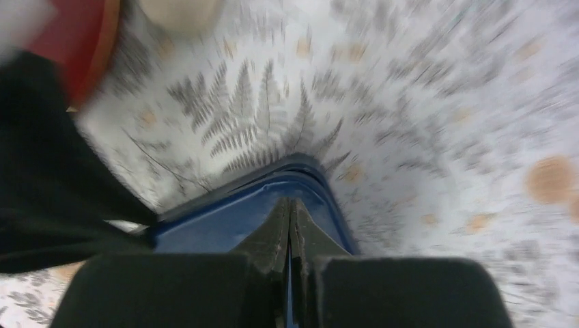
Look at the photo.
depth of pixel (x=72, y=74) (millimetres) ... 234
depth of pixel (x=429, y=71) (millimetres) ... 229
depth of pixel (x=323, y=171) (millimetres) ... 249
depth of pixel (x=48, y=246) (millimetres) ... 156
depth of pixel (x=491, y=259) (millimetres) ... 258
depth of pixel (x=244, y=139) (millimetres) ... 246
